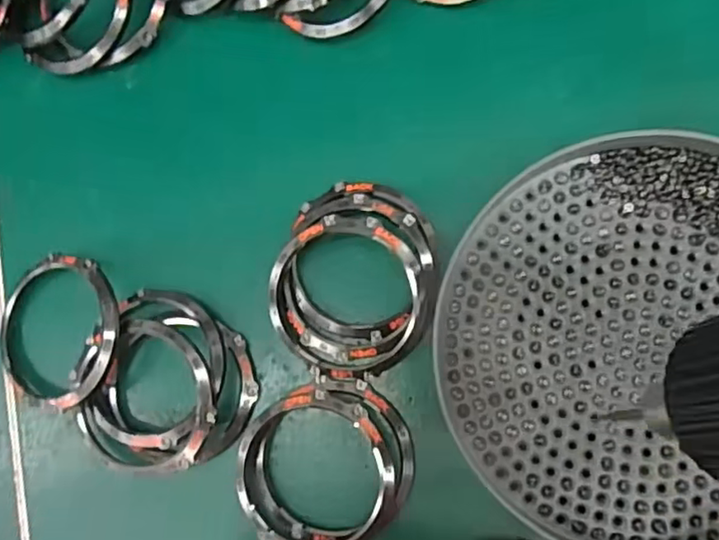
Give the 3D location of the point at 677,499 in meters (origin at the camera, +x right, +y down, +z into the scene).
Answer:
(0.086, 0.062, 0.172)

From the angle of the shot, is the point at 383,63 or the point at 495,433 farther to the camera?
the point at 383,63

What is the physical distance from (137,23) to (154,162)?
0.143 feet

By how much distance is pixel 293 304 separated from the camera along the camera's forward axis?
193mm

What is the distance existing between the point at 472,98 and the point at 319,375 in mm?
100

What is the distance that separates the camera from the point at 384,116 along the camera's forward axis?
20.9 cm

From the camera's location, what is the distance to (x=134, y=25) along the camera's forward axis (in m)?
0.206

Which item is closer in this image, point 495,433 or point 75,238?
point 495,433

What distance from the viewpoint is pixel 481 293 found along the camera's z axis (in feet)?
0.606

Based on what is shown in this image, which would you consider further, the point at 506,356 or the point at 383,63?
the point at 383,63

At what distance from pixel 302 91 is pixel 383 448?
0.380ft

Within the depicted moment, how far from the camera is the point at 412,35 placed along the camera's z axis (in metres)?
0.207

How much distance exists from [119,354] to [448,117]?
12.8 centimetres

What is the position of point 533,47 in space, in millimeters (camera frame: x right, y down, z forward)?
(54, -69, 202)

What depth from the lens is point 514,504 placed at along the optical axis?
6.92 inches

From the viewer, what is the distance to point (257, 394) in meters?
0.194

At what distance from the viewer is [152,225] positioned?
20.6 centimetres

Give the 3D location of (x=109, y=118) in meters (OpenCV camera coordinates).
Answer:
(-0.083, -0.050, 0.213)

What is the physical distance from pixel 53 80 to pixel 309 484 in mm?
158

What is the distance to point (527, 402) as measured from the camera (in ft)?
0.589

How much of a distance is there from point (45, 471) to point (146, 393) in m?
0.039
